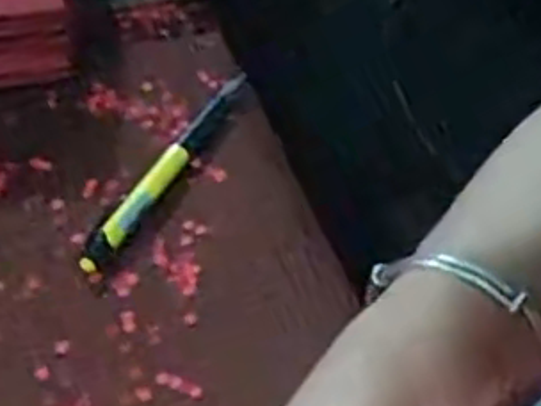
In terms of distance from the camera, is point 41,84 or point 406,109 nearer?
point 41,84

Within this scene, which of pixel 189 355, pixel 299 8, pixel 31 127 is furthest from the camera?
pixel 299 8

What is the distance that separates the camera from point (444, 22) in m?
0.567

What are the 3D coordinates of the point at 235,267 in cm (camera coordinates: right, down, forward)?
(-1.4, 2.7, 42.3)

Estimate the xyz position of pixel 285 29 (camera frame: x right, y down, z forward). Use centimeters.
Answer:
(0.8, -9.3, 55.7)

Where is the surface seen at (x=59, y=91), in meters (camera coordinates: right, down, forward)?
(-0.102, -0.053, 0.492)

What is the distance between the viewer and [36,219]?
0.446 metres

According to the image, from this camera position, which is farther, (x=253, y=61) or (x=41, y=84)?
(x=253, y=61)

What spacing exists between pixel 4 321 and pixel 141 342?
2.27 inches

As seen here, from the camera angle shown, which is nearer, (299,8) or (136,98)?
(136,98)

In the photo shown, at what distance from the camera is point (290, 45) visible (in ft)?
1.837

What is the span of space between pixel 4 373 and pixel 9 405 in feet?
0.050

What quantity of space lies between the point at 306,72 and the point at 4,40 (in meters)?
0.169

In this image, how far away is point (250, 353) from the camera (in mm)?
395

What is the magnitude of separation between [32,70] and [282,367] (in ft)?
0.667

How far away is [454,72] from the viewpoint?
22.87 inches

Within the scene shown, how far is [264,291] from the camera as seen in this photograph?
1.363 feet

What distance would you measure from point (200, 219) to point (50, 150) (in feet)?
0.290

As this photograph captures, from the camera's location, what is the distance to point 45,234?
1.438ft

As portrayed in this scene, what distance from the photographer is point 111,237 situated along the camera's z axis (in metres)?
0.427

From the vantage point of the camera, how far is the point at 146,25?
544 mm

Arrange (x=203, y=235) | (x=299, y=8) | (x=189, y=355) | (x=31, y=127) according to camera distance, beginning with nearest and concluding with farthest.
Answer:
(x=189, y=355) → (x=203, y=235) → (x=31, y=127) → (x=299, y=8)
